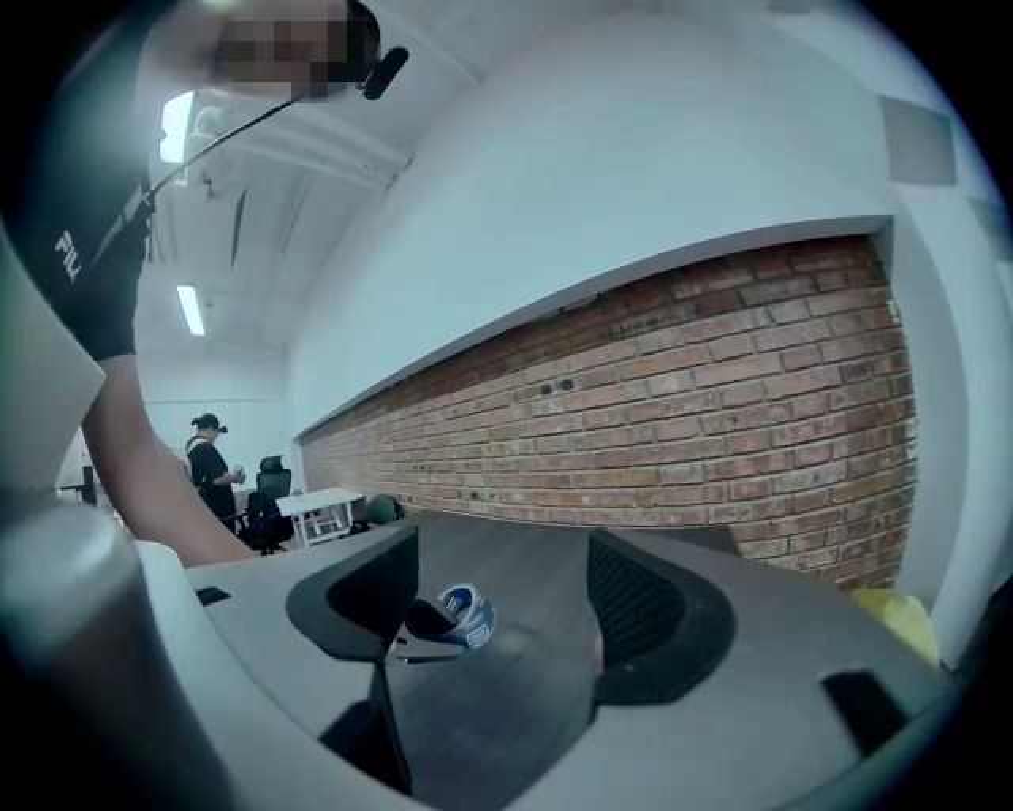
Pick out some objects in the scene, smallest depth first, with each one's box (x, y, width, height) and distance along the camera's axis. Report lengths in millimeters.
- black office chair: [350, 494, 55, 41]; 1229 mm
- white table: [277, 488, 87, 60]; 1353 mm

